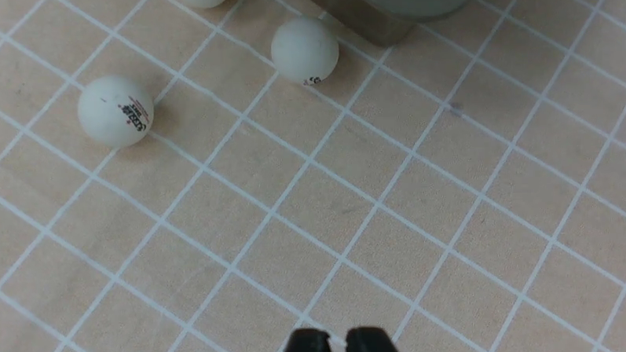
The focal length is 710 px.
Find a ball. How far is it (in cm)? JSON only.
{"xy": [115, 101], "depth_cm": 37.8}
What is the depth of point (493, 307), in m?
0.40
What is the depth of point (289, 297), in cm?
39.0
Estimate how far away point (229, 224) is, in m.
0.40
